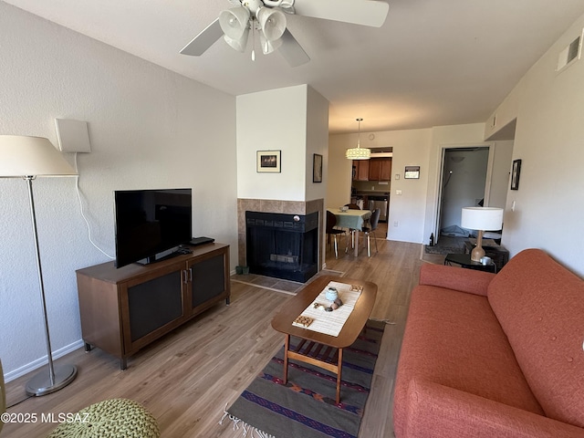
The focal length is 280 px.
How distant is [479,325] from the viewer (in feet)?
5.74

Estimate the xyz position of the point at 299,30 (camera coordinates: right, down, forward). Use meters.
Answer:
(0.06, -1.42, 2.08)

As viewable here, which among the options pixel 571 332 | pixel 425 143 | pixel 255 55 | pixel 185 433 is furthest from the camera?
pixel 425 143

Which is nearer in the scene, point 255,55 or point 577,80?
point 577,80

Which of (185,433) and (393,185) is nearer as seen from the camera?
(185,433)

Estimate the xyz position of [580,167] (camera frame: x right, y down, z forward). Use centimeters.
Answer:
(185, -33, 177)

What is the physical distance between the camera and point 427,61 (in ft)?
8.49

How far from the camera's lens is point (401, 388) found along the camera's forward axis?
1.27 m

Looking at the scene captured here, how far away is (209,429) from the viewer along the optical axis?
1.51m

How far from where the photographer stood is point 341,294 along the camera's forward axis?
7.43 ft

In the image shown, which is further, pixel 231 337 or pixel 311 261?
pixel 311 261

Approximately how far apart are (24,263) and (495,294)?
11.0 ft

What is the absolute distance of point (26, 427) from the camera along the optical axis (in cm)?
153

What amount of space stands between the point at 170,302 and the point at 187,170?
151 cm

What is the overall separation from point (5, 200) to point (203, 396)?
1.81m

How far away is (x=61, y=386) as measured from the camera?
1.80 m

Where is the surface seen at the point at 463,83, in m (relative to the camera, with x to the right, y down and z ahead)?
(1.97, -1.56, 3.18)

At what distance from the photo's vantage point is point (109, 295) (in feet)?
6.22

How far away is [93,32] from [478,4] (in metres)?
2.72

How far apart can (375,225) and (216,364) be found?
12.3ft

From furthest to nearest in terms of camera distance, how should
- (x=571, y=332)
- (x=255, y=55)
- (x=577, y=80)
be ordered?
(x=255, y=55), (x=577, y=80), (x=571, y=332)

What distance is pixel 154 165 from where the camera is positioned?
8.97 feet

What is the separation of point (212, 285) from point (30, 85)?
2.03 m
